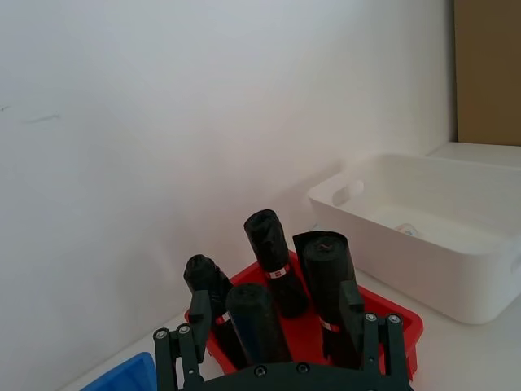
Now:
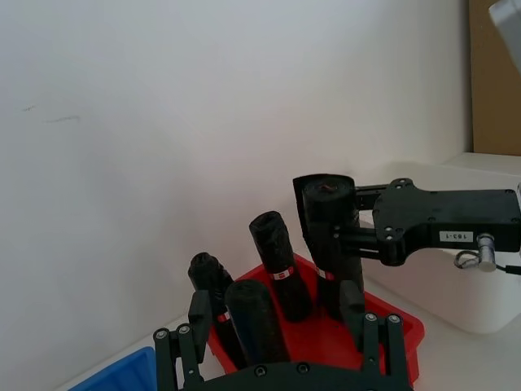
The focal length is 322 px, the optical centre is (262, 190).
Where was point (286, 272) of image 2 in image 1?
[283, 270]
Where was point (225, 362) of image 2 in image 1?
[224, 363]
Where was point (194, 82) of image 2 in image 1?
[182, 77]
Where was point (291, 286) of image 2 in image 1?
[287, 284]
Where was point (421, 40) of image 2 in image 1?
[407, 30]
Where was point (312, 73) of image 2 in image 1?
[301, 66]
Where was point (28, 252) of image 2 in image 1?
[12, 261]
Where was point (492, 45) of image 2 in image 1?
[476, 35]
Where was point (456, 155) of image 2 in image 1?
[442, 145]
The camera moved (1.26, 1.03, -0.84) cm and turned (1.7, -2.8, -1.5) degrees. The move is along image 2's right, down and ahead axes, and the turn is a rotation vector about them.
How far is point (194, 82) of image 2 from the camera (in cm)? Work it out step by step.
Match in image 1: (182, 77)
Lens distortion: small
With the camera's turn undone = (182, 77) rotated by (-1.7, 2.8, 1.5) degrees = (202, 87)
Shift in x = 202 − 194 = 8 px, too small to triangulate
Depth ≈ 48.5 cm
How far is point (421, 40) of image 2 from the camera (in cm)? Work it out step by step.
Match in image 1: (407, 30)
Lens distortion: small
With the camera's turn undone = (407, 30) rotated by (-1.7, 2.8, 1.5) degrees = (428, 42)
Shift in x = 428 − 421 = 7 px, too small to triangulate
Depth ≈ 70.9 cm
